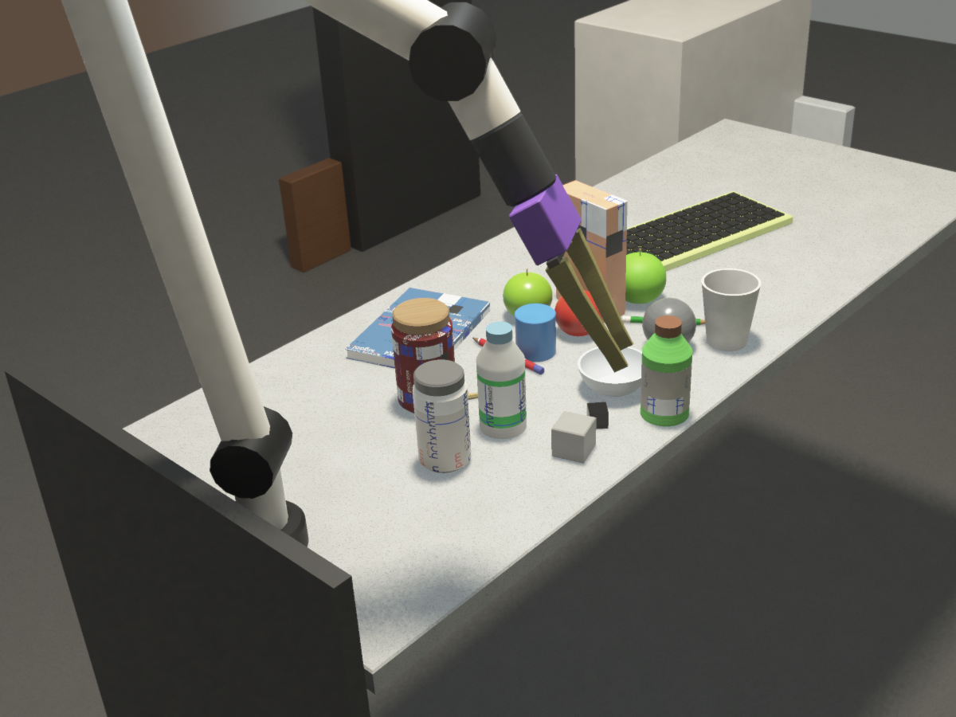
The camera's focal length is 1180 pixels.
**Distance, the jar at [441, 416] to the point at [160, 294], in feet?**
8.5

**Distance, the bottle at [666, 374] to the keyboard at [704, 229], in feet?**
1.7

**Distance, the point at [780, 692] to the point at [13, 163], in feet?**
12.4

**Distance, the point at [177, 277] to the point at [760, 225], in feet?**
3.4

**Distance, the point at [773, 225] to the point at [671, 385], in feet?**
1.9

